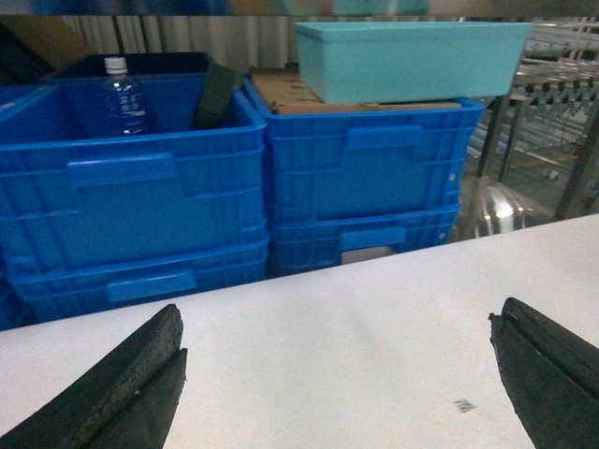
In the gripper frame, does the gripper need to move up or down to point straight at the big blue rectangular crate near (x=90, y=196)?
Down.

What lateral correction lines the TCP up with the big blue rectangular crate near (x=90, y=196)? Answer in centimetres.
24.7 cm to the left.

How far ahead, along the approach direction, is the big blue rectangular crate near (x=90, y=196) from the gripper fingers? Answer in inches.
~11.9 in.

